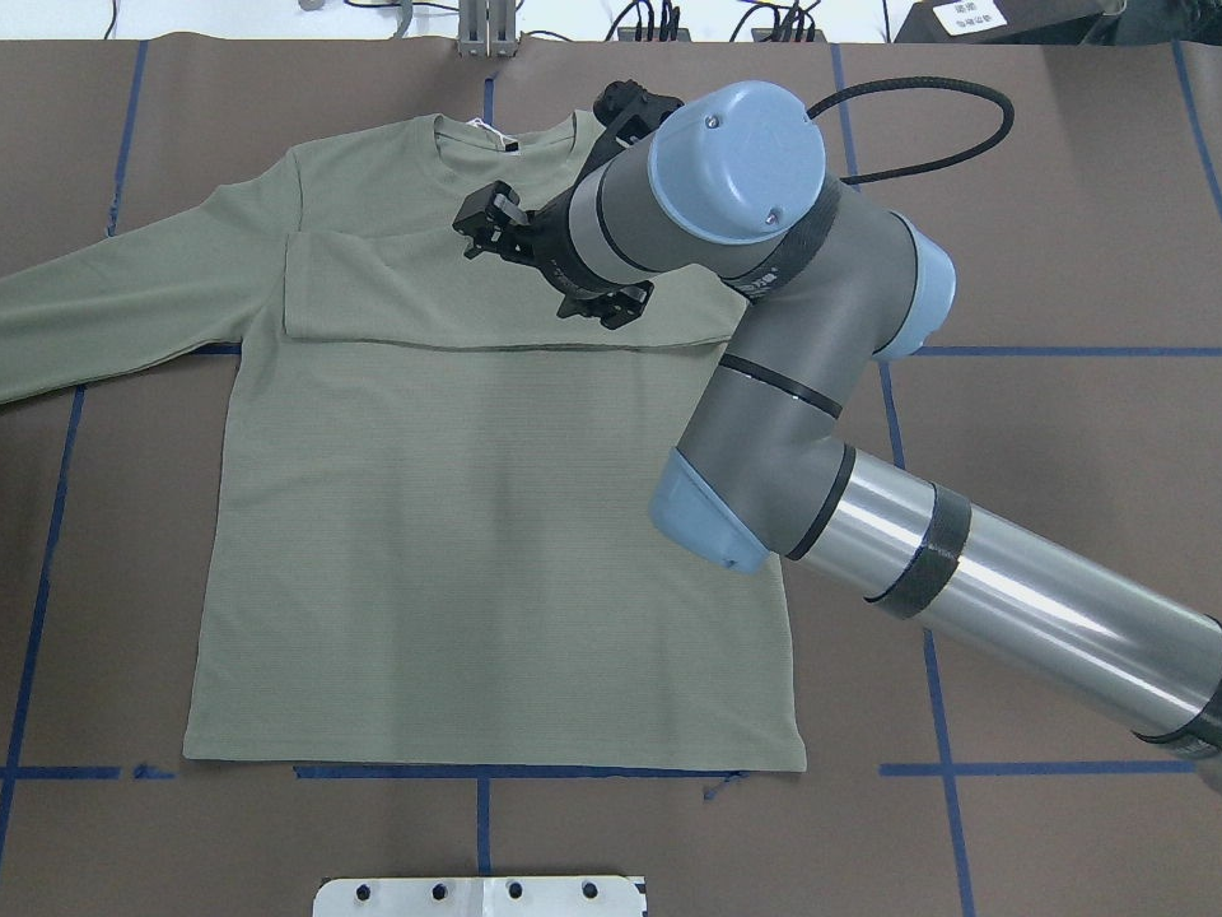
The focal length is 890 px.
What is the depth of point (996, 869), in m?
0.735
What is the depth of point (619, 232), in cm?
50.9
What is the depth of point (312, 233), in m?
0.934
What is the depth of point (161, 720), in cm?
76.7
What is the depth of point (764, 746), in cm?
76.1
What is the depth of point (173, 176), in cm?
96.9
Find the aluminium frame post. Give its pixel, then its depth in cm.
(486, 28), 99.2 cm
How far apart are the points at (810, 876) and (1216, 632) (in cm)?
38.3
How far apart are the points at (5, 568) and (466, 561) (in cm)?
42.4
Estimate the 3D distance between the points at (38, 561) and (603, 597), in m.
0.520
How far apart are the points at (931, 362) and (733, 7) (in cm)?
60.7
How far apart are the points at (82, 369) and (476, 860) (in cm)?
59.5
